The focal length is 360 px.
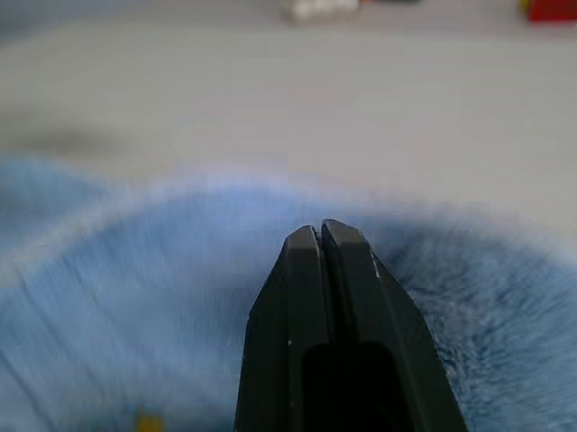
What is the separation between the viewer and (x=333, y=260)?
3.02 inches

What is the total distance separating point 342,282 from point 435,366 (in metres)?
0.021

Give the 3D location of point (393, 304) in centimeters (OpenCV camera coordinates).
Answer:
(2.0, 1.6, 6.5)

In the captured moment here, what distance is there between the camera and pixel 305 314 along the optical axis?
63 mm

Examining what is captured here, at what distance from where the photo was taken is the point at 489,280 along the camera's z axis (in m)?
0.082

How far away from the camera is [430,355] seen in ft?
0.195

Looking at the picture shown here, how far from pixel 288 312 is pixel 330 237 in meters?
0.026

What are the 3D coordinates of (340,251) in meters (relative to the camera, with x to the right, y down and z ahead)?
(0.012, 0.008, 0.075)

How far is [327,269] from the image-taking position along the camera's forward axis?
78 millimetres

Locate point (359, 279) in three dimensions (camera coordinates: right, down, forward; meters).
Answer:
(0.014, 0.012, 0.067)

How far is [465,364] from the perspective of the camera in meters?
0.077

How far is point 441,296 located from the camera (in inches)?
3.36

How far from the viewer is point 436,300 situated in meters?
0.086

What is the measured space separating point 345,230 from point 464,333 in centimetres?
3.5

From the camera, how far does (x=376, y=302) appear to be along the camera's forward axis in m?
0.063
